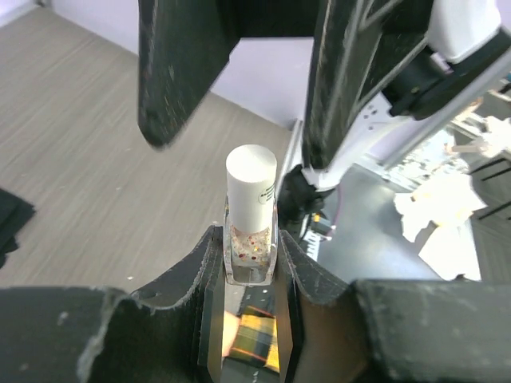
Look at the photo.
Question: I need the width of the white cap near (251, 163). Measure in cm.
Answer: It measures about 1.4 centimeters.

